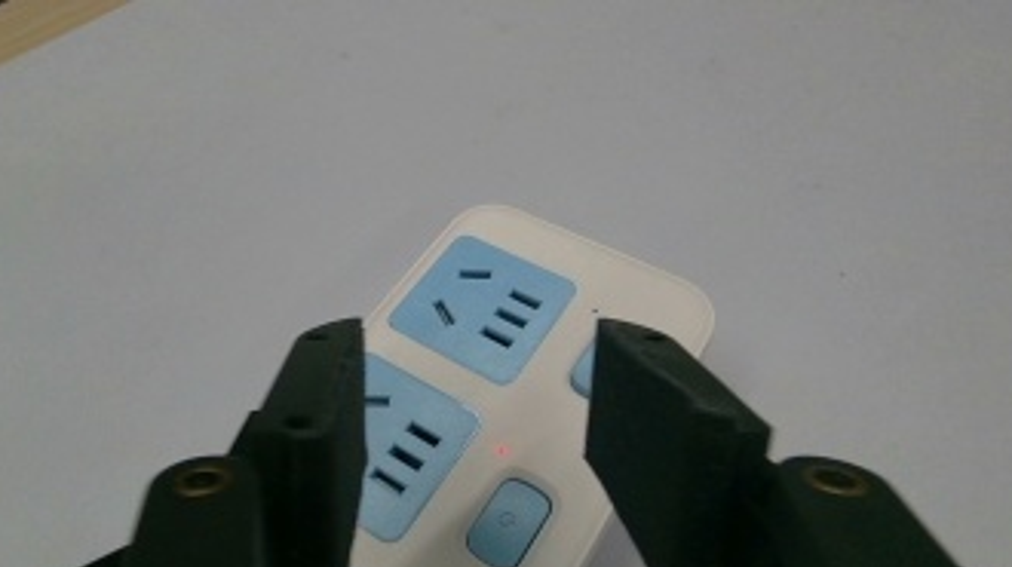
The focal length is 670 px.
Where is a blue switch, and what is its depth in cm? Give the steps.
Location: (507, 528)
Edge pixels: (485, 559), (533, 488)
Size in the image = √((533 - 485)² + (559 - 488)²) = 86 px
Actual size ≈ 1.7 cm
Depth = focal length · actual size / size in the image = 670 · 1.7 / 86 = 13.2 cm
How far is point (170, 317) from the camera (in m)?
0.204
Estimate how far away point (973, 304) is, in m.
0.181
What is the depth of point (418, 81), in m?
0.252
